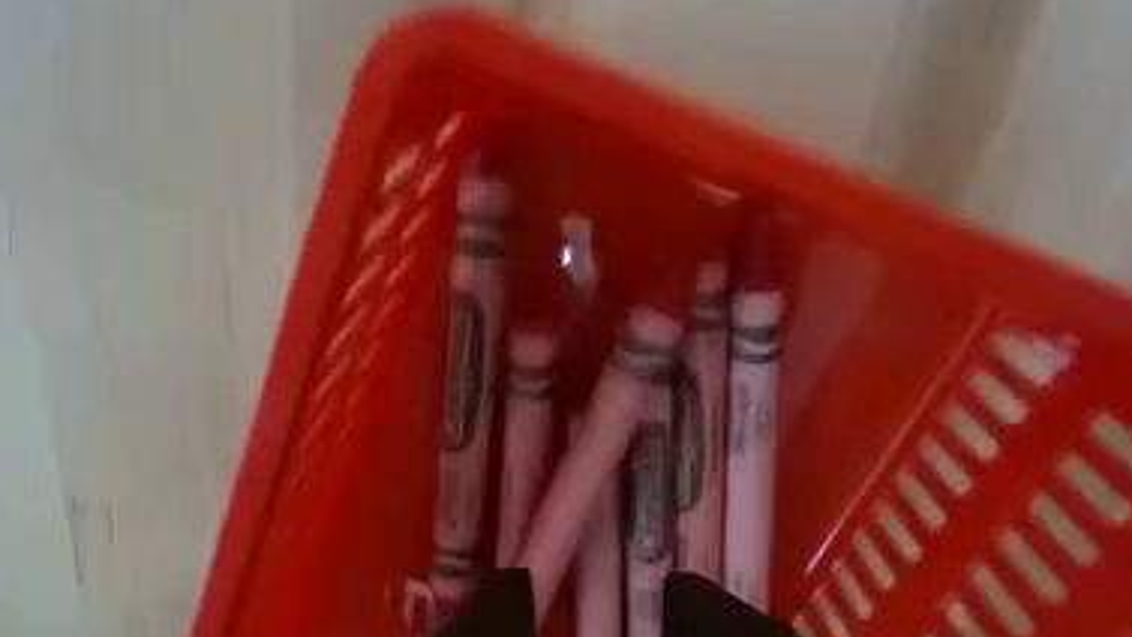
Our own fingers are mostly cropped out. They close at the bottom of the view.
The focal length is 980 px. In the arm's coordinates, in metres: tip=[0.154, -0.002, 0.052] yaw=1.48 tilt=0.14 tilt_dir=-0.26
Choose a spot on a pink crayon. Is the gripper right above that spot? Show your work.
Pink crayon: at (475, 332)
Going straight down, the gripper lands at: (585, 415)
Offset right in the picture ≈ -0.017 m
Offset up in the picture ≈ 0.013 m
Picture right, in the arm's axes = (cos(yaw), sin(yaw)) = (cos(1.48), sin(1.48)) = (0.091, 0.996)
Picture up, in the arm's axes = (-sin(yaw), cos(yaw)) = (-0.996, 0.091)
Move = offset right × picture right + offset up × picture up = -0.017 × (0.091, 0.996) + 0.013 × (-0.996, 0.091) = (-0.014, -0.016) m
Goal = tip + move = (0.154, -0.002) + (-0.014, -0.016) = (0.140, -0.018) m
Length of the move = √((-0.014)² + (-0.016)²) = 0.021 m
Lined up (within 0.02 m)? 0.021 ≥ 0.02, so no
